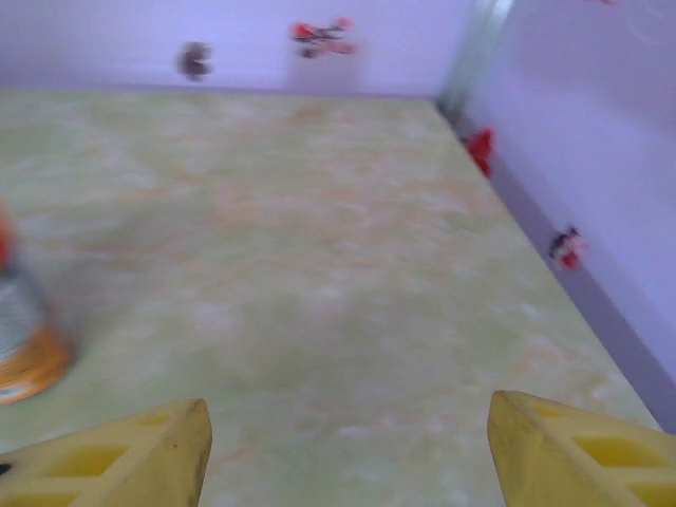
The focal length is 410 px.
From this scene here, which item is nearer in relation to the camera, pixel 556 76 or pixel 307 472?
pixel 307 472

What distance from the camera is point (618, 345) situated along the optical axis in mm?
352

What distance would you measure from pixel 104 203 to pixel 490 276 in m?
0.308

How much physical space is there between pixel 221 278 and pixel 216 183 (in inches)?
3.95

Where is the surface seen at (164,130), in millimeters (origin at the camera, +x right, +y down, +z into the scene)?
(-165, -115, 381)

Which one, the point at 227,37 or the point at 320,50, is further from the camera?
the point at 320,50

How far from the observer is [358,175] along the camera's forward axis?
1.276 feet

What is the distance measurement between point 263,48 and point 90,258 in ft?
0.943

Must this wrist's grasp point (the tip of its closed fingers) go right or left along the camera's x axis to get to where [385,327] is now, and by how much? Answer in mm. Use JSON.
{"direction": "right", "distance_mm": 29}

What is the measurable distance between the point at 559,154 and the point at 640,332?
0.178 metres

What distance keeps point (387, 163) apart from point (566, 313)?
21.0 cm

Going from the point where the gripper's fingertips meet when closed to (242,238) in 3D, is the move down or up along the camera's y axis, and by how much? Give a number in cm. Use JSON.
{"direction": "up", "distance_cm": 4.9}

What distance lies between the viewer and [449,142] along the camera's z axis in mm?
459

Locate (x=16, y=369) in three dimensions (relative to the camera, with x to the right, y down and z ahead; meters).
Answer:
(-0.154, 0.054, 0.193)

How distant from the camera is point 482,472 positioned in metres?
0.232

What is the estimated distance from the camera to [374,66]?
1.582ft

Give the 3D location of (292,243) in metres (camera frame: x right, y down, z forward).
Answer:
(-0.038, -0.008, 0.319)

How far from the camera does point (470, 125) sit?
20.88 inches

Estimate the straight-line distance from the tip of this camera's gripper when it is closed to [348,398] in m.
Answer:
0.162

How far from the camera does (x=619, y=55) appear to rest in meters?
0.337

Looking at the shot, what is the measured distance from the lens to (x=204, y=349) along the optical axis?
0.250 metres

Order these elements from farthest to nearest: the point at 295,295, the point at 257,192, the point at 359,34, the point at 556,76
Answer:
the point at 359,34 > the point at 556,76 > the point at 257,192 > the point at 295,295

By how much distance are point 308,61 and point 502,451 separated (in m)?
0.458

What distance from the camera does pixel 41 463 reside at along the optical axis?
0.065m

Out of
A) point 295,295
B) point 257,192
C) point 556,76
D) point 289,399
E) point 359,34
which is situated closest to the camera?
point 289,399

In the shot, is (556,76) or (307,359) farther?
(556,76)

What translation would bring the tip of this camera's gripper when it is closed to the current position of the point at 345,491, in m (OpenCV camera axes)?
(0.001, 0.088, 0.121)
